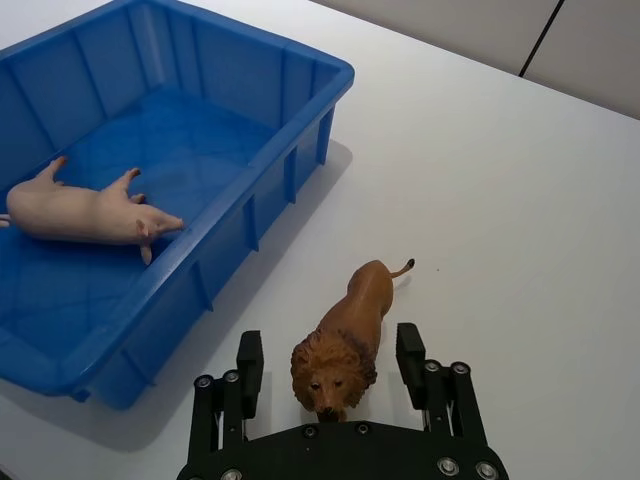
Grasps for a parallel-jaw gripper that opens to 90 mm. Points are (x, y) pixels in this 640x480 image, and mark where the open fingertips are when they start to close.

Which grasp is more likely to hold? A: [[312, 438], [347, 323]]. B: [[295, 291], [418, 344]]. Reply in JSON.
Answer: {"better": "B", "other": "slips"}

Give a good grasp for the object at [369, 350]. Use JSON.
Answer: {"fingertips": [[302, 323], [396, 370]]}

